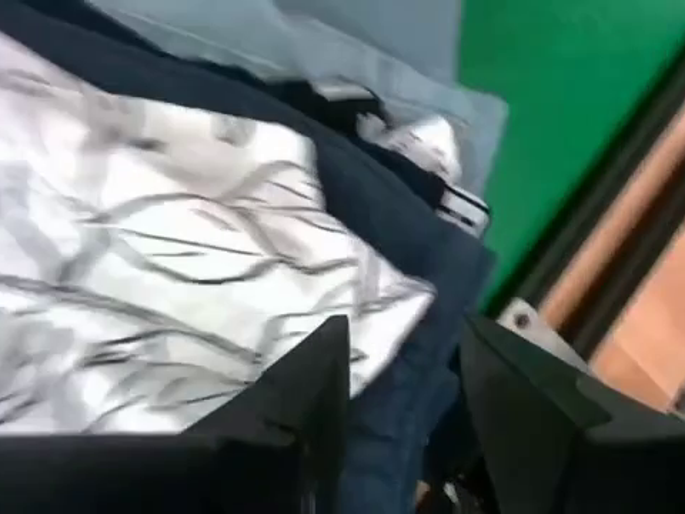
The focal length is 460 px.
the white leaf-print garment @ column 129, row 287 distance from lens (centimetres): 13
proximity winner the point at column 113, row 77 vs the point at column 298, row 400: point at column 298, row 400
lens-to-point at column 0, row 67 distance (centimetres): 13
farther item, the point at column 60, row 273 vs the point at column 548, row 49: point at column 548, row 49
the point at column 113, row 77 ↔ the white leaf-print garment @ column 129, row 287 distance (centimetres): 7
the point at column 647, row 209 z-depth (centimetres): 30
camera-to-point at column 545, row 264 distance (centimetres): 28
